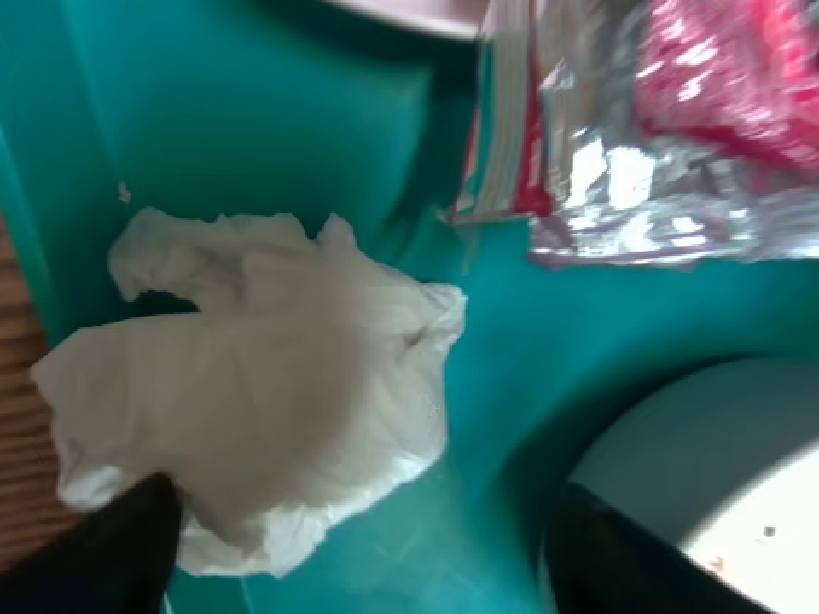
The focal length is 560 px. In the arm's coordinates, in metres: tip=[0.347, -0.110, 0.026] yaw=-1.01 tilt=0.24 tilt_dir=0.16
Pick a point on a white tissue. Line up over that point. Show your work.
White tissue: pixel (267, 394)
Where the gripper would land: (359, 505)
Offset right in the picture ~ -0.015 m
Offset up in the picture ~ 0.021 m
Picture right, in the arm's axes = (cos(yaw), sin(yaw)) = (cos(-1.01), sin(-1.01)) = (0.532, -0.847)
Picture up, in the arm's axes = (-sin(yaw), cos(yaw)) = (0.847, 0.532)
Move = offset right * picture right + offset up * picture up = -0.015 * (0.532, -0.847) + 0.021 * (0.847, 0.532) = (0.010, 0.024) m
New position = tip + move = (0.347, -0.110) + (0.010, 0.024) = (0.357, -0.086) m
Length of the move = sqrt(0.010**2 + 0.024**2) = 0.026 m
Lined up to begin with (within 0.02 m)? 0.026 >= 0.02, so no
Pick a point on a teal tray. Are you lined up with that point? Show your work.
Teal tray: pixel (236, 104)
Where the gripper would land: (359, 505)
Offset right in the picture ~ -0.022 m
Offset up in the picture ~ 0.068 m
Picture right, in the arm's axes = (cos(yaw), sin(yaw)) = (cos(-1.01), sin(-1.01)) = (0.532, -0.847)
Picture up, in the arm's axes = (-sin(yaw), cos(yaw)) = (0.847, 0.532)
Move = offset right * picture right + offset up * picture up = -0.022 * (0.532, -0.847) + 0.068 * (0.847, 0.532) = (0.046, 0.055) m
New position = tip + move = (0.347, -0.110) + (0.046, 0.055) = (0.393, -0.055) m
Length of the move = sqrt(0.046**2 + 0.055**2) = 0.072 m
Lined up (within 0.02 m)? 0.072 >= 0.02, so no
